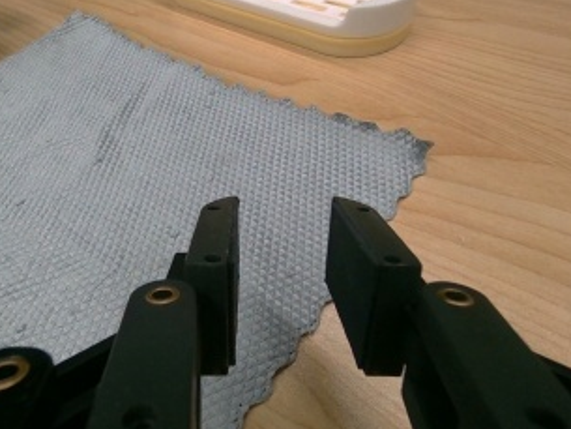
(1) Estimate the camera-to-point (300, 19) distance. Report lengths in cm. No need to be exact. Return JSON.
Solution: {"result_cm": 22}
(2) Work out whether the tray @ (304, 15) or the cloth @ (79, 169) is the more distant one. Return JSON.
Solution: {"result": "tray"}
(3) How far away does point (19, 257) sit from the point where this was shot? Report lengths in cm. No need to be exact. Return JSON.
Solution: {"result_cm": 15}
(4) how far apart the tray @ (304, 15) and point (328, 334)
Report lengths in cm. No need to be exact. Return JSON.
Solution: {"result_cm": 17}
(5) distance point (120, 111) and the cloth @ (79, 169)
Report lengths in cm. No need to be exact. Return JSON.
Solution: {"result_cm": 4}
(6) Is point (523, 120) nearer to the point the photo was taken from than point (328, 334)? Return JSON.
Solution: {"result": false}
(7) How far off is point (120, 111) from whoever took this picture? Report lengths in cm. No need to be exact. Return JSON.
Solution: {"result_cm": 20}
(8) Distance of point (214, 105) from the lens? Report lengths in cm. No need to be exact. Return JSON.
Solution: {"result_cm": 20}
